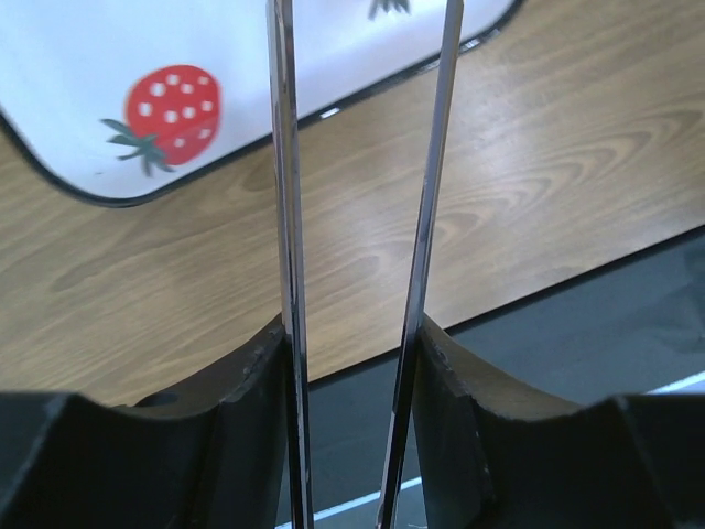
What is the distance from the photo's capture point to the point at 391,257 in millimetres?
266

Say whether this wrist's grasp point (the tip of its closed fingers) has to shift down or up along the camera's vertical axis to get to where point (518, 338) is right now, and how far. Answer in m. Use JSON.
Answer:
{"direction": "down", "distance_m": 0.032}

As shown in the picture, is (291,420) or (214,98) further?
(214,98)

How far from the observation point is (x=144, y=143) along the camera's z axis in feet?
0.73

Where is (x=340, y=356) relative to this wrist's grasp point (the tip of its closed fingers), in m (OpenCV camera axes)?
(-0.009, 0.043, 0.146)

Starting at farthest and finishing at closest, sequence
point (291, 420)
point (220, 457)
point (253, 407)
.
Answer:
point (291, 420) → point (253, 407) → point (220, 457)

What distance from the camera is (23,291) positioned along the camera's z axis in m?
0.26

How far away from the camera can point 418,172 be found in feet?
0.80

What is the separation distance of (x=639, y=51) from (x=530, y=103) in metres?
0.06

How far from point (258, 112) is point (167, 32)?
5.4 centimetres

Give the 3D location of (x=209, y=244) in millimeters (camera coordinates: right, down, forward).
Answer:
(-86, -14, 253)

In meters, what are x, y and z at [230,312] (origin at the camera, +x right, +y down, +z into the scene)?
(-0.080, 0.028, 0.273)

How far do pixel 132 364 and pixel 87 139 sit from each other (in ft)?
0.48

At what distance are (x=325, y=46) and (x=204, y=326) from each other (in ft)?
0.59

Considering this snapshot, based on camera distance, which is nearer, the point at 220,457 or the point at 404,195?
the point at 220,457

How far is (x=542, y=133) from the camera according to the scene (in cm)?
24.0

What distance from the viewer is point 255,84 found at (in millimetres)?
214

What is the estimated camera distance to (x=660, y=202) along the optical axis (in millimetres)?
264

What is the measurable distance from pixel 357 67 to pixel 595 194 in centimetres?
16.1

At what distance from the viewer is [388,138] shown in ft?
0.77

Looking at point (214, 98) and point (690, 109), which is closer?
point (214, 98)

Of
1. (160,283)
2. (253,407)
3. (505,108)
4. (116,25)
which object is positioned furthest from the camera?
(160,283)

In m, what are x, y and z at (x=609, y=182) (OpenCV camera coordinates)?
(0.152, -0.051, 0.256)

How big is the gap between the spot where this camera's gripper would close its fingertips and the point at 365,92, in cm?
11.7

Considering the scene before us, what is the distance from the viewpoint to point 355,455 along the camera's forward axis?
335 mm

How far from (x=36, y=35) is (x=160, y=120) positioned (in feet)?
0.20

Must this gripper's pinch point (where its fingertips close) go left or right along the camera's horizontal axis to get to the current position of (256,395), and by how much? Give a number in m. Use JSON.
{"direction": "left", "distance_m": 0.019}
